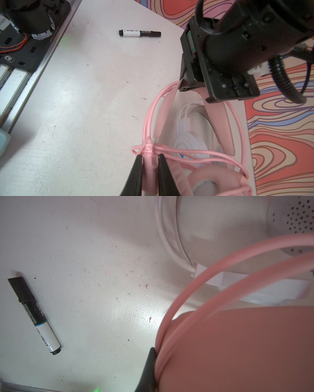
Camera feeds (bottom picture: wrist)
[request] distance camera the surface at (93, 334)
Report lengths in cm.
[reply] About 22.2 cm.
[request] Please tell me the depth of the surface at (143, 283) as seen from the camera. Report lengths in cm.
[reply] About 19.7 cm.
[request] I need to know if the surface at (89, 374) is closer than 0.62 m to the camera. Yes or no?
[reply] Yes.
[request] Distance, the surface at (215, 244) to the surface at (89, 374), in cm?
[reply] About 36.4 cm.
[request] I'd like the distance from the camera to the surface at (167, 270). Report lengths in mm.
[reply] About 192 mm.
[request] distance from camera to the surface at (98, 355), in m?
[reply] About 0.238 m.
